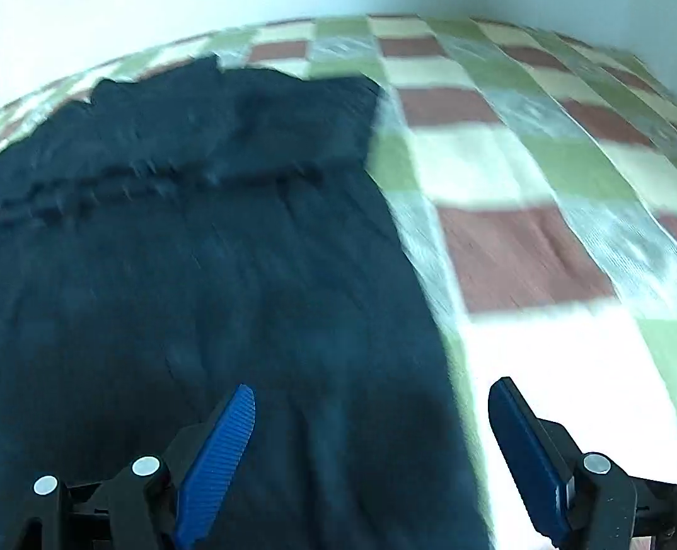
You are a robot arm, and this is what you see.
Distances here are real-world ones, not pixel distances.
The straight-line distance between point (x=585, y=38) and point (x=68, y=332) is one hundred centimetres.
From where the picture was taken, point (x=547, y=33) is about sixty centimetres away.
The vector from point (x=547, y=33) to point (x=399, y=465) has a length of eighty-four centimetres.
